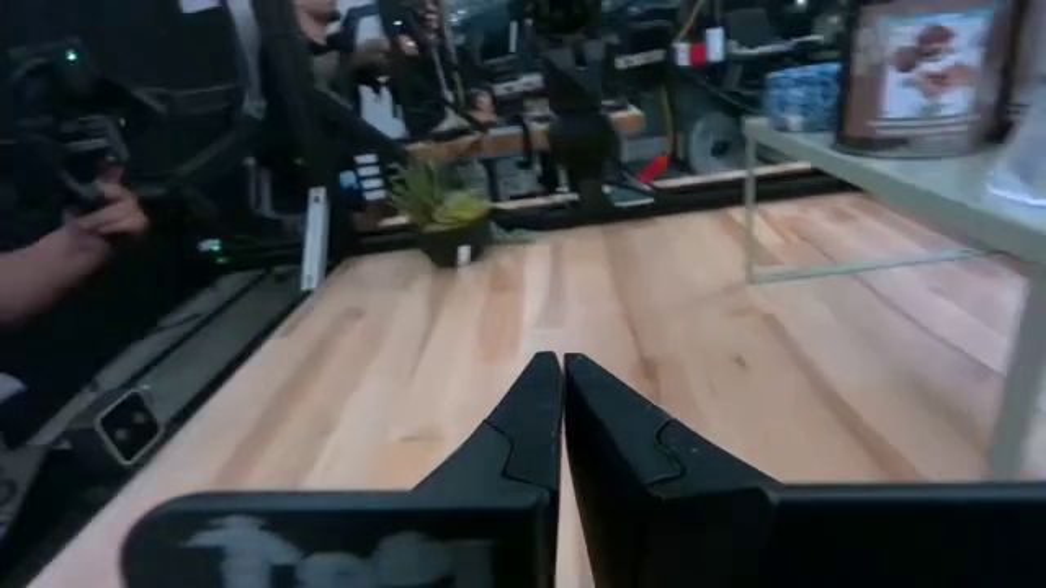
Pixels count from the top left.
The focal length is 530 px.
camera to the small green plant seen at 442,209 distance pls Approximately 668 millimeters.
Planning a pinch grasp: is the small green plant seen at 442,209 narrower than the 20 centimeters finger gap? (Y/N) Y
